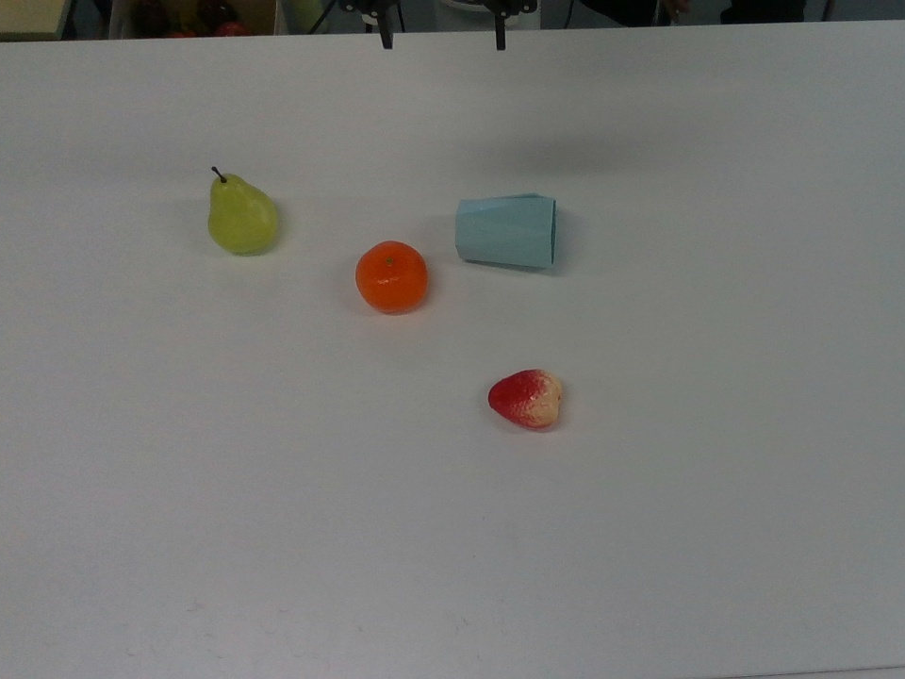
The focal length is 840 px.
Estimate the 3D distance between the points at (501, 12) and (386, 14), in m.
0.096
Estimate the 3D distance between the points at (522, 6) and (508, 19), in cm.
2.3
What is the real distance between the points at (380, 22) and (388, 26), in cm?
2.5
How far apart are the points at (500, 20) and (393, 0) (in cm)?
8.4
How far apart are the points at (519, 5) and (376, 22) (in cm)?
11.8
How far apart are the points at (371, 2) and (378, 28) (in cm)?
3.3
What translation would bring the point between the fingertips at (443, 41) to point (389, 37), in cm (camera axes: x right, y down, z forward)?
-4.3, 0.1, -1.2
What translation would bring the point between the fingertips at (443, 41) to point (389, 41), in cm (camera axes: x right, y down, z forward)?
-4.3, 0.5, -1.2
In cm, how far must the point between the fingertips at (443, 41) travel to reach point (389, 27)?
4.5
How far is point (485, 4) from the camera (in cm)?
64.9
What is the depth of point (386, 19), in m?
0.677
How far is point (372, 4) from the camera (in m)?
0.649
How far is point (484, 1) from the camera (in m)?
0.640
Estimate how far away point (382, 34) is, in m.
0.680
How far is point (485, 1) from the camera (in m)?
0.641
